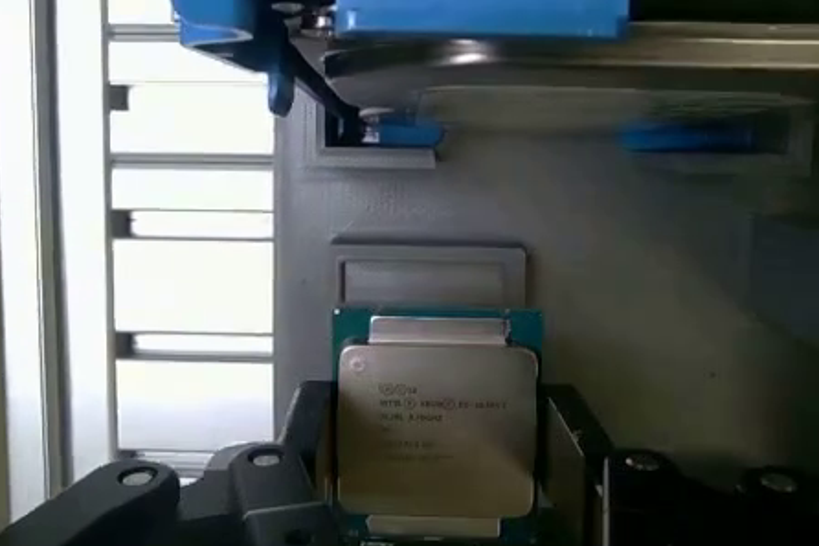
**the cpu, width
Use cm. Answer in JSON.**
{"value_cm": 3.9}

**Which one's further back, the grey parts holder or the cpu? Answer in JSON.**
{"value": "grey parts holder"}

**Judging from the image, how far is the cpu seen at (x=434, y=427) from the grey parts holder seen at (x=656, y=284) in cm? Answer in JSON.**
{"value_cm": 10.7}

